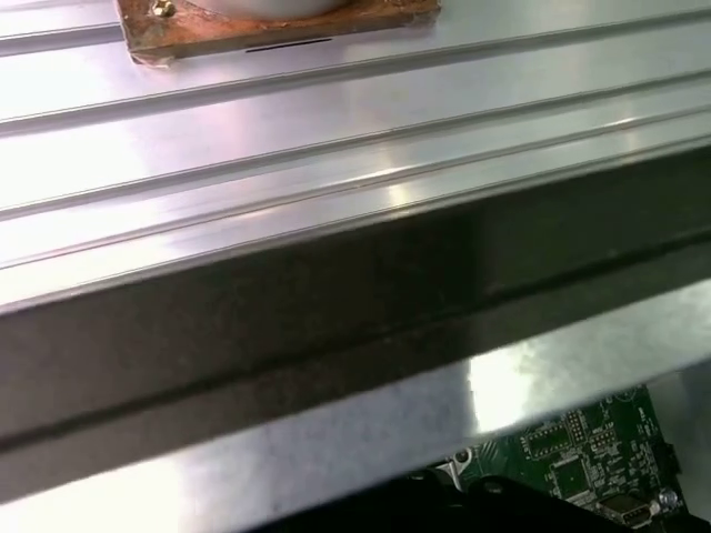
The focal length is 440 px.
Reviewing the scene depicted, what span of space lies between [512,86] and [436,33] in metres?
0.050

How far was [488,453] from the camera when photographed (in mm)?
184

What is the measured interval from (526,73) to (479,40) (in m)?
0.031

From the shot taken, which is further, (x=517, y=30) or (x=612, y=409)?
(x=517, y=30)

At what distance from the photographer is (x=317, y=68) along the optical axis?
220 mm

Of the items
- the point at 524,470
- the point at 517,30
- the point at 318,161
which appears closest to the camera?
the point at 524,470

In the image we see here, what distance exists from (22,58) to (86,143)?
0.048m

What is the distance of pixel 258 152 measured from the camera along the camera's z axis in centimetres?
20.9

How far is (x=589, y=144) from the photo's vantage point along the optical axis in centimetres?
24.0

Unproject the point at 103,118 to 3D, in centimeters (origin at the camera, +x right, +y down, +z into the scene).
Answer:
(-11.3, -6.9, 19.8)

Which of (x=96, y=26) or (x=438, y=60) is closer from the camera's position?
(x=96, y=26)

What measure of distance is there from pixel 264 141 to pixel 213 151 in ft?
0.079

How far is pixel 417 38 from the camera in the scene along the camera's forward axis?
0.232 m

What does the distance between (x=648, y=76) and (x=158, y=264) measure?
28.6 centimetres

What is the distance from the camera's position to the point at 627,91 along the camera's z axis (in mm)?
249

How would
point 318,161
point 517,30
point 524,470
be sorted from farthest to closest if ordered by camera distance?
point 517,30 > point 318,161 > point 524,470

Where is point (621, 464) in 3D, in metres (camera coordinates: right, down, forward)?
(0.120, 0.086, 0.194)

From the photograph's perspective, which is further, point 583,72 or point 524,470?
point 583,72

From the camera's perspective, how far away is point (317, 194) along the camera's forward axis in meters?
0.211

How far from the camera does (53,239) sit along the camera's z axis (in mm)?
189

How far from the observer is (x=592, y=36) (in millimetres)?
251

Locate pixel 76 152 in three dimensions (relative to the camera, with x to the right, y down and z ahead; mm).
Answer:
(-123, -53, 194)

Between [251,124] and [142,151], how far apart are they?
0.051m
